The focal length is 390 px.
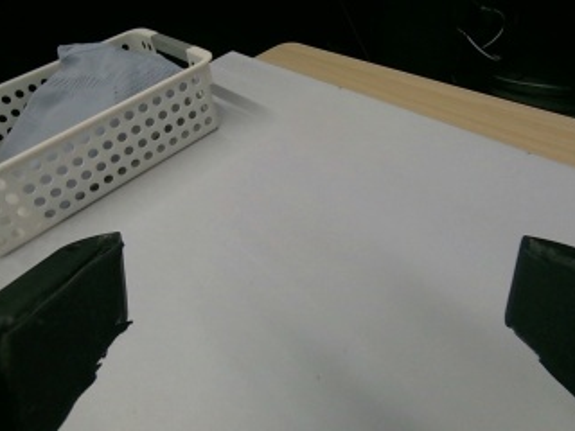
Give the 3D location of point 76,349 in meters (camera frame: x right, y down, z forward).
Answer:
(-0.036, 0.023, 0.066)

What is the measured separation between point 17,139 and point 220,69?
9.73 inches

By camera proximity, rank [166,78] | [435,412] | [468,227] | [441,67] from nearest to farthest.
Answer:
[435,412]
[468,227]
[166,78]
[441,67]

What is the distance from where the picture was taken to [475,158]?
1.008 ft

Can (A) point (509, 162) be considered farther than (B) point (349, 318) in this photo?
Yes

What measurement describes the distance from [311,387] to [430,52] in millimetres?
1333

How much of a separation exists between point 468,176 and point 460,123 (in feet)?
0.240

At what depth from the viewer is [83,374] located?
2.64 inches

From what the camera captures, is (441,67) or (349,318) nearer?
(349,318)

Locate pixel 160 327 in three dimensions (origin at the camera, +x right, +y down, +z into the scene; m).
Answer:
(-0.082, 0.073, 0.249)

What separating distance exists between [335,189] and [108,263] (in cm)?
24.9

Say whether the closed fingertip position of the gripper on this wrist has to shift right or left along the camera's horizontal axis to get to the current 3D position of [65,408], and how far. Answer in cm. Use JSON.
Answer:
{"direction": "left", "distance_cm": 4.2}

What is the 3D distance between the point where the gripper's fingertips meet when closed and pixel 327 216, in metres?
0.182

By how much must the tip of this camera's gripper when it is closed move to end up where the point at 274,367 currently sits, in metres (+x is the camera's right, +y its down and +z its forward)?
(-0.013, 0.077, 0.107)

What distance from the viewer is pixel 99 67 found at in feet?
1.281

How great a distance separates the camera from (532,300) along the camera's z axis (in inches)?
2.99

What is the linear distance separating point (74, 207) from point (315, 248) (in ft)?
0.718

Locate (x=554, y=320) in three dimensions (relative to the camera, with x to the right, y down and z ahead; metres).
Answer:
(0.048, 0.019, 0.071)

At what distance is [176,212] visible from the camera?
12.72 inches

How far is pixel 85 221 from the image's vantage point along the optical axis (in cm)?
33.5

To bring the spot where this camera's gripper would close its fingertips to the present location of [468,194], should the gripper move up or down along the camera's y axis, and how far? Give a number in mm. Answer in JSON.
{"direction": "up", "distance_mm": 23}

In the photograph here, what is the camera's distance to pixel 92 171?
0.331 metres

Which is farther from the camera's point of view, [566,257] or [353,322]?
[353,322]

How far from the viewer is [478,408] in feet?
0.621

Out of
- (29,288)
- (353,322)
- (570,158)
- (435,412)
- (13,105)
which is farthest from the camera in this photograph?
(13,105)

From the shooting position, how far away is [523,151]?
304 mm

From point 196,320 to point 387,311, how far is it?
0.119 metres
